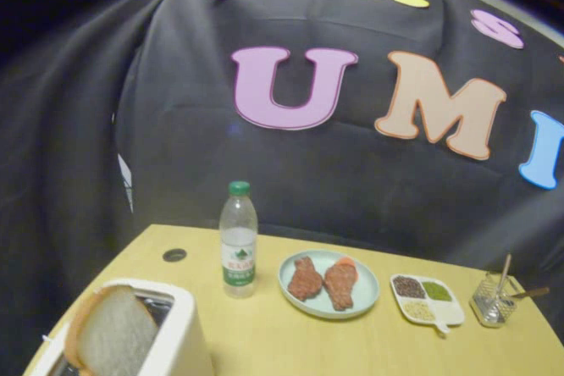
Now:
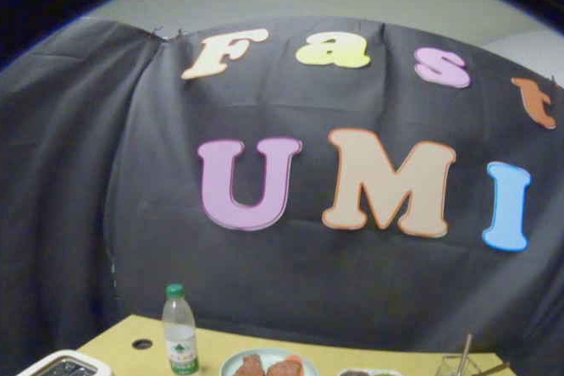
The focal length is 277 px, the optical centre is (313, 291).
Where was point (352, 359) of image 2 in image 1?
[400, 265]
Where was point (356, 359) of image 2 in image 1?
[403, 265]
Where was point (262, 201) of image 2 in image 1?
[308, 103]
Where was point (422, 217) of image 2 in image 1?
[469, 140]
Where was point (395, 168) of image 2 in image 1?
[450, 94]
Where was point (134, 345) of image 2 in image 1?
[165, 257]
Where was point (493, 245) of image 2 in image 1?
[527, 178]
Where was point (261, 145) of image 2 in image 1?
[310, 53]
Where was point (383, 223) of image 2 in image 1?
[433, 138]
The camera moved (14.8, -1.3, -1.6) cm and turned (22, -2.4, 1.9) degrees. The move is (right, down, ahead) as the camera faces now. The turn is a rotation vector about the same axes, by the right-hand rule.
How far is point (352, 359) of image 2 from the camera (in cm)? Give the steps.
Match in image 1: (400, 265)
Lens distortion: too large to triangulate
Depth by eye ≈ 68.0 cm
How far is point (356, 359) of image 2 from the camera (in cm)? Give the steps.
Match in image 1: (403, 265)
Lens distortion: too large to triangulate
Depth by eye ≈ 68.1 cm
